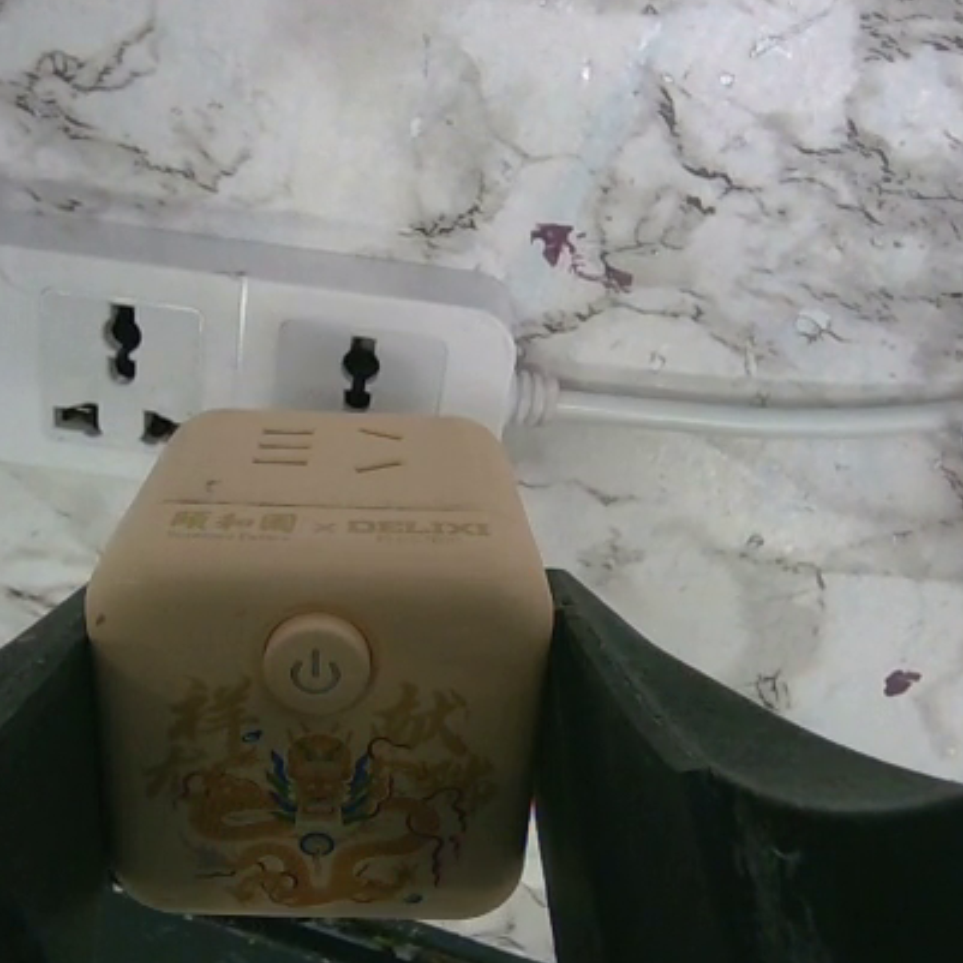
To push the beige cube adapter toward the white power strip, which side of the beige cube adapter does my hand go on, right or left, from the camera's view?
Right.
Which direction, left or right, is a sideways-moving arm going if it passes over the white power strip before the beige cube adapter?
Right.
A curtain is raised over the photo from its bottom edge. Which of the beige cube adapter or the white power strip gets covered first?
The beige cube adapter.
